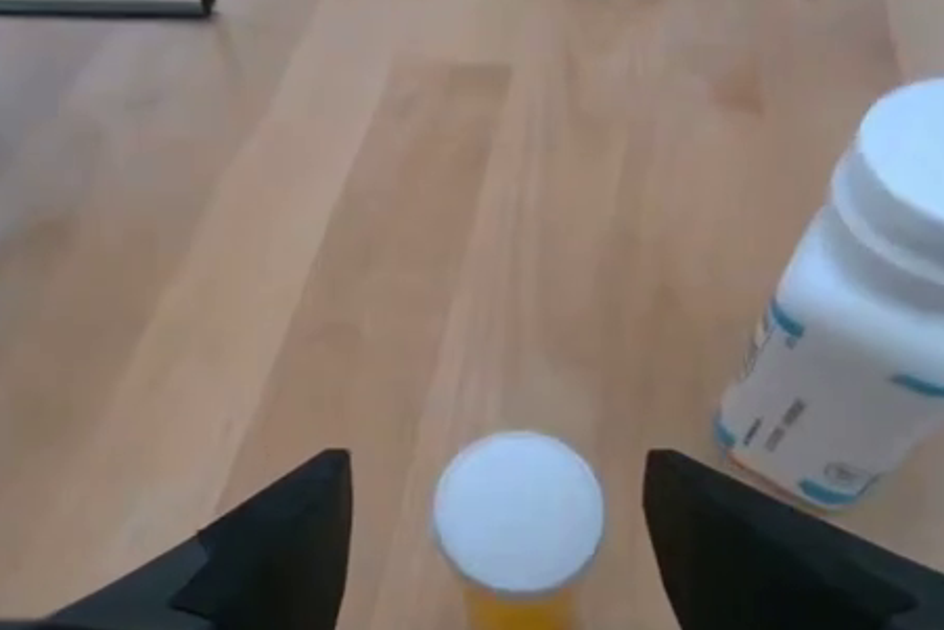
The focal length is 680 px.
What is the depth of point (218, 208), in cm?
24.1
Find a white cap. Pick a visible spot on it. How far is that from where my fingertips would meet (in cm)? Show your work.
Where the fingertips would meet: at (493, 487), depth ≈ 11.0 cm
White cap: at (520, 515), depth ≈ 10.7 cm
Ahead = object depth − fingertip depth = 10.7 − 11.0 = -0.3 cm
Right of the fingertips ≈ 0.4 cm
Down from the fingertips ≈ 0.4 cm
Total distance = √(ahead² + right² + down²) = √((-0.3)² + 0.4² + 0.4²) = 0.6 cm
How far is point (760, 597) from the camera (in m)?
0.073
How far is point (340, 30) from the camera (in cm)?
29.8
